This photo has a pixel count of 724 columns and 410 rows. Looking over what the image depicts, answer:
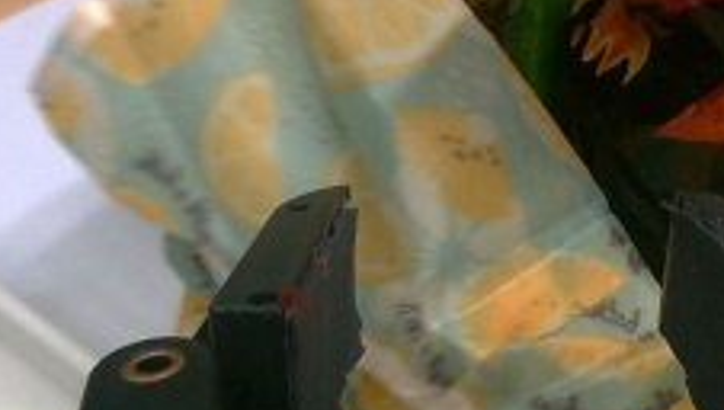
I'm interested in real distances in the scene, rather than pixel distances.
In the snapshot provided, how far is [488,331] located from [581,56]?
7.1 cm

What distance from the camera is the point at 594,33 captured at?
0.161m

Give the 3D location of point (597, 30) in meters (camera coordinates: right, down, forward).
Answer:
(0.055, -0.041, 0.158)

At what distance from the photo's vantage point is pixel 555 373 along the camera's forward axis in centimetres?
15.2

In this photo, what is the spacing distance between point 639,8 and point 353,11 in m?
0.064

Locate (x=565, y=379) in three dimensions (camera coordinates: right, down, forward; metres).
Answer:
(0.046, 0.039, 0.152)

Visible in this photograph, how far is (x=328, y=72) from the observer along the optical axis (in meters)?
0.169

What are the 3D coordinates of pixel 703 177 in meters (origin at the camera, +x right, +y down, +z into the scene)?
(0.070, -0.006, 0.135)

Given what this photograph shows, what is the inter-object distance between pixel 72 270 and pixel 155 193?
10.3 cm

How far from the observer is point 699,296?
0.088m

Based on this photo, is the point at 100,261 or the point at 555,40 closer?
the point at 555,40

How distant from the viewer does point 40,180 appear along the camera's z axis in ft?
0.988

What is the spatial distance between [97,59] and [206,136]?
3.1 centimetres

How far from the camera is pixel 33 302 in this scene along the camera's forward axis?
262 millimetres

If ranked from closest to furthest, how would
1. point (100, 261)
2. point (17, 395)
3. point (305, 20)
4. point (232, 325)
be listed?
point (232, 325) < point (305, 20) < point (17, 395) < point (100, 261)

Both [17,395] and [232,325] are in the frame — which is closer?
[232,325]

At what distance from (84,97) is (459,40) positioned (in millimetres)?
93

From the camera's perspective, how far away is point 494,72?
0.158 metres

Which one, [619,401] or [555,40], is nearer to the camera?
[619,401]

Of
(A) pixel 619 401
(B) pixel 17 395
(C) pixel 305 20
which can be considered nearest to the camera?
(A) pixel 619 401

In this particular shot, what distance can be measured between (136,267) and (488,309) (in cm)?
15.9

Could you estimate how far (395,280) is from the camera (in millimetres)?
163

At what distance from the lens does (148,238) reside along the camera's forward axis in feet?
0.916
